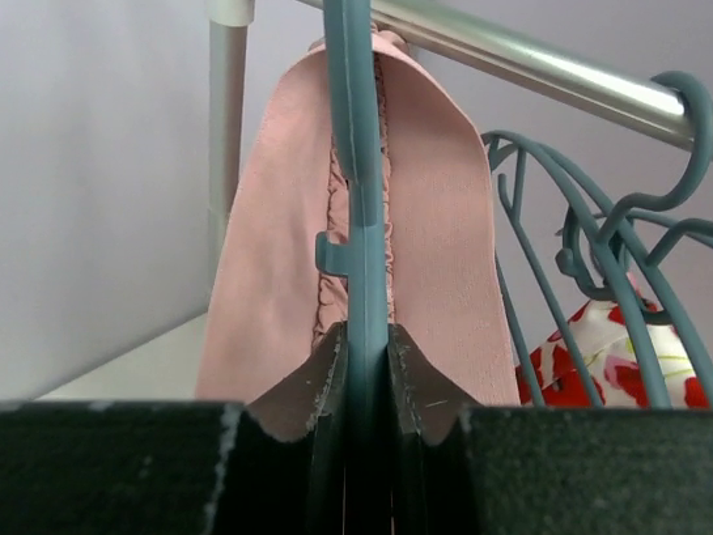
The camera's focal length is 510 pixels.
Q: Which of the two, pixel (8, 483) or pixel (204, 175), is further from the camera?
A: Pixel (204, 175).
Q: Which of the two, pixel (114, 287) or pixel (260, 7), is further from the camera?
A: Pixel (114, 287).
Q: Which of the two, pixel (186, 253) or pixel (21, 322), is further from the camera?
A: Pixel (186, 253).
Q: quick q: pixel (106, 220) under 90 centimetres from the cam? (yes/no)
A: Yes.
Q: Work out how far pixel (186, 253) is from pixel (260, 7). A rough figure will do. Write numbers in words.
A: Thirty centimetres.
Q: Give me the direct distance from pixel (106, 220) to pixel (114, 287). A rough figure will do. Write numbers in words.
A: Ten centimetres.
